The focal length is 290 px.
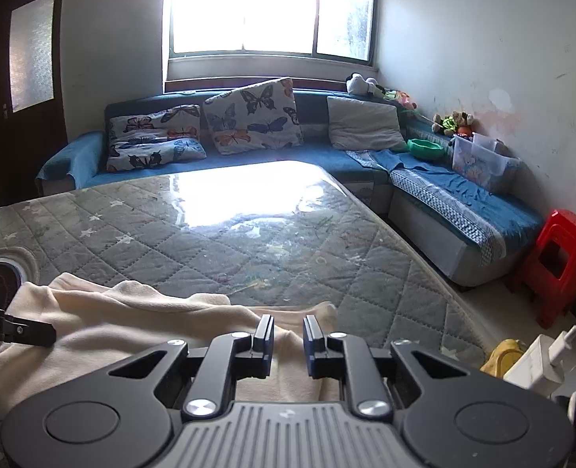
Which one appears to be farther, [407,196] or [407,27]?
[407,27]

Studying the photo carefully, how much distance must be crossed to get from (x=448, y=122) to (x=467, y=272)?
4.130 feet

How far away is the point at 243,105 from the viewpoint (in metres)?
1.762

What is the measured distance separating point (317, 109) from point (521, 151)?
1.452 m

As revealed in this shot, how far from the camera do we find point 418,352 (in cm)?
7.6

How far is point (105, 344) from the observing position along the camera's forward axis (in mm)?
166

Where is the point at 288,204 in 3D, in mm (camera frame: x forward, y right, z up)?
(426, 0, 42)

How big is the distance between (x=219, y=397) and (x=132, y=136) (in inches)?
74.44

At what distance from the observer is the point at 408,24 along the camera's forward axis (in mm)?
2060

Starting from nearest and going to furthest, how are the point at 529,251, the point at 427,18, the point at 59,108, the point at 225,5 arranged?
the point at 529,251 → the point at 59,108 → the point at 427,18 → the point at 225,5

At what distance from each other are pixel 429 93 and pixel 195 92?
1.861 m

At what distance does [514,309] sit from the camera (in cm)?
116.8

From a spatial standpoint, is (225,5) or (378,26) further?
(378,26)

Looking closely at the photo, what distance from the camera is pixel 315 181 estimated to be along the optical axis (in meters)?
0.509

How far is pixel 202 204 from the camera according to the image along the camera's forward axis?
41.9 cm

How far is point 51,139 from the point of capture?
1.647m

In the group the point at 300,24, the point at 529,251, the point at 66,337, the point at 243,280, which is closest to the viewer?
the point at 66,337

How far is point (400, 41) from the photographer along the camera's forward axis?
2243 millimetres

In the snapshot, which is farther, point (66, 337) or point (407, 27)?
point (407, 27)

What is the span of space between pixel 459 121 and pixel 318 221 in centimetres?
199.9

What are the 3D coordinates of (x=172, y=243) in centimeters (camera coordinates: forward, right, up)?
(32.9, -13.6, -1.0)

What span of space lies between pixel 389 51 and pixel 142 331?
3.180 metres

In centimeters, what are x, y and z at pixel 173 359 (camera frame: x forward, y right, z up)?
(7.2, -3.2, -3.5)
